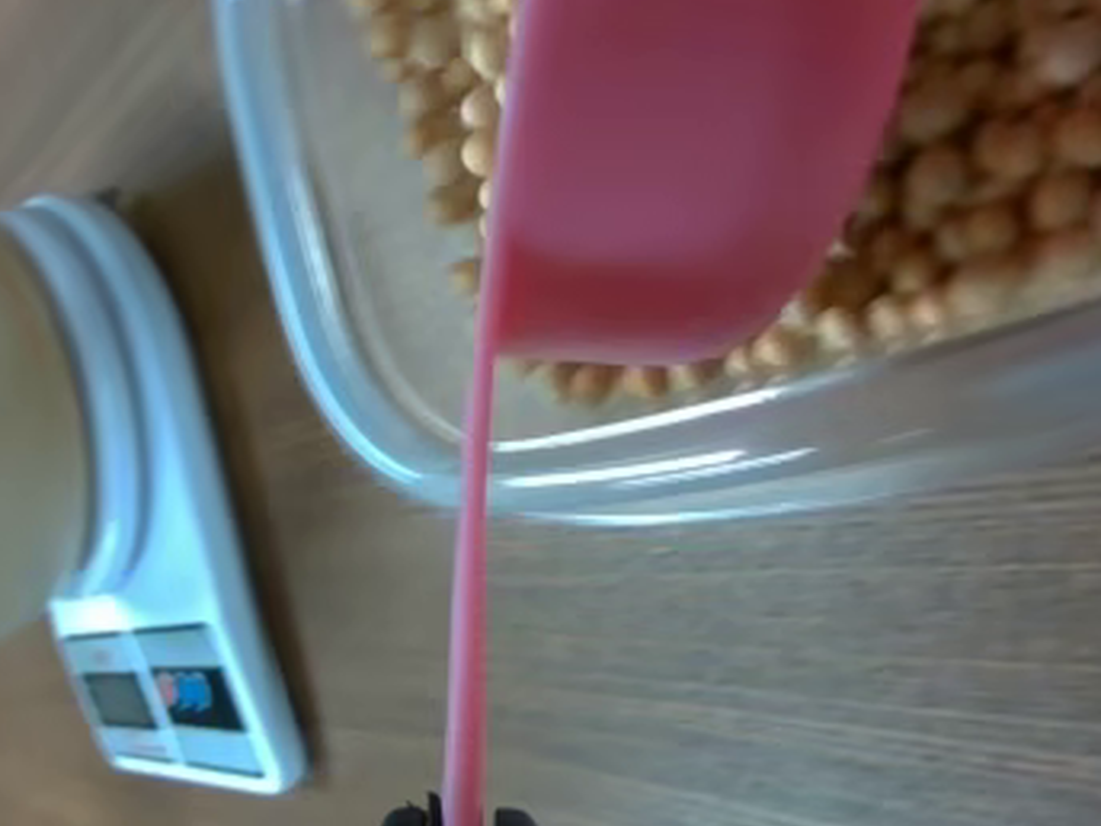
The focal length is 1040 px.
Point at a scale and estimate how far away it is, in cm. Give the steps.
Position in the image: (148, 609)
Endpoints: (38, 198), (205, 783)
Size in the image = √((205 − 38)² + (783 − 198)²) = 608 px
Actual size ≈ 21.2 cm
Depth = focal length × actual size / size in the image = 1040 × 21.2 / 608 = 36.3 cm
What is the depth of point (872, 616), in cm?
18.2
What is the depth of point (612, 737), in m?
0.236
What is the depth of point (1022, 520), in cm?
16.0
